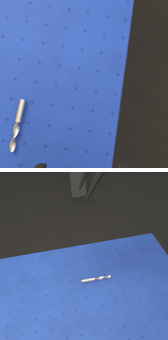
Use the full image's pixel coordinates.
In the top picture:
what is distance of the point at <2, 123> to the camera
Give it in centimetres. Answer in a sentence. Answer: The range from the camera to the point at <2, 123> is 32.4cm.
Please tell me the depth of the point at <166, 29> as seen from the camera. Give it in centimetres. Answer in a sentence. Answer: The point at <166, 29> has a depth from the camera of 101.1cm.
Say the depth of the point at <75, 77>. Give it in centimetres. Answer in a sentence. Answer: The depth of the point at <75, 77> is 33.2cm.
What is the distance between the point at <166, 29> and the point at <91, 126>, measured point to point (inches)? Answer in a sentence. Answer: The distance separating the point at <166, 29> and the point at <91, 126> is roughly 34.3in.
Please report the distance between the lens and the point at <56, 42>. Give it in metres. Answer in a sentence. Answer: The point at <56, 42> appears at a camera distance of 0.338m.
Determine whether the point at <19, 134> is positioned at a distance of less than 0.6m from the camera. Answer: yep
